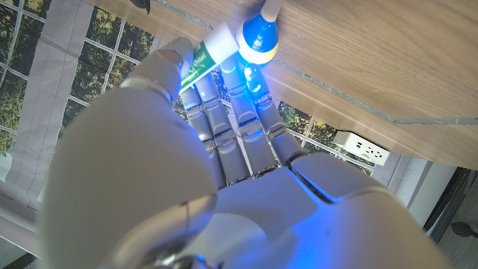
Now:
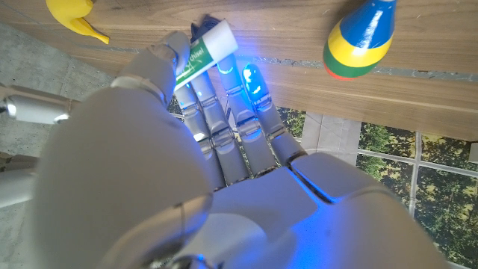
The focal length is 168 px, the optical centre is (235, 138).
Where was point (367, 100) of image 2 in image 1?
[281, 85]
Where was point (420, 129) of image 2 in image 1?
[313, 115]
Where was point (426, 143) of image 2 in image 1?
[314, 125]
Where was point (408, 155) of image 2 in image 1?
[302, 133]
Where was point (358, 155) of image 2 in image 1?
hidden
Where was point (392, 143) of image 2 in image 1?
[295, 122]
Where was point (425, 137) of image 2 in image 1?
[315, 122]
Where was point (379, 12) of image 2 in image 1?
[262, 27]
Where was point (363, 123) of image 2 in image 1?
[281, 102]
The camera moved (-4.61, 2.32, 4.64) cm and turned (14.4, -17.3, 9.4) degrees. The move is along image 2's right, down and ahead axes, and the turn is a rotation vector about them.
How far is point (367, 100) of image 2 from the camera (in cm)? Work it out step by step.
Match in image 1: (281, 85)
Lens distortion: small
Corrected for the turn = (281, 85) rotated by (-14.4, 17.3, -9.4) degrees = (331, 114)
Shift in x = 331 - 367 = -36 px
Pixels from centre = 331 - 235 = 96 px
Depth = (focal length * move right - pixels from centre * move ahead) / shift = (168 * (-4.61) - 96 * 4.64) / (-36) = (-774.48 - 445.44) / (-36) = -1219.92 / (-36) = 33.9 cm
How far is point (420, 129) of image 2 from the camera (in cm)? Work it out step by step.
Match in image 1: (313, 115)
Lens distortion: small
Corrected for the turn = (313, 115) rotated by (-14.4, 17.3, -9.4) degrees = (383, 137)
Shift in x = 383 - 420 = -37 px
Pixels from centre = 383 - 235 = 148 px
Depth = (focal length * move right - pixels from centre * move ahead) / shift = (168 * (-4.61) - 148 * 4.64) / (-37) = (-774.48 - 686.72) / (-37) = -1461.2 / (-37) = 39.5 cm
